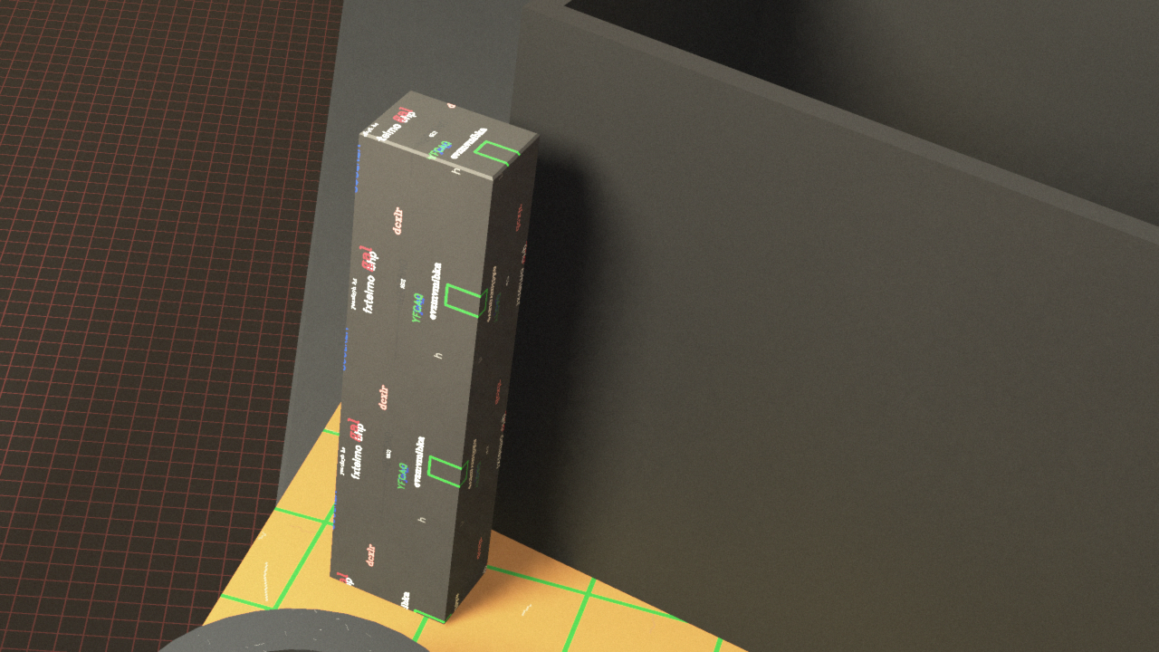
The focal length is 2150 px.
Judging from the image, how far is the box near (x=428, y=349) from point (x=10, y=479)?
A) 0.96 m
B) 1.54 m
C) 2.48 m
B
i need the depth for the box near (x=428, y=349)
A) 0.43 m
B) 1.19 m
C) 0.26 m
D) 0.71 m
D
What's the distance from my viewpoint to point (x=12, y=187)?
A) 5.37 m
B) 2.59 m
B
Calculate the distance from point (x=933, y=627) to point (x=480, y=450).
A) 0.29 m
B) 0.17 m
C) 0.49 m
B
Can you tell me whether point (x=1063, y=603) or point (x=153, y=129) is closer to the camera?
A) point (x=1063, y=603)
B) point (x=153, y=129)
A
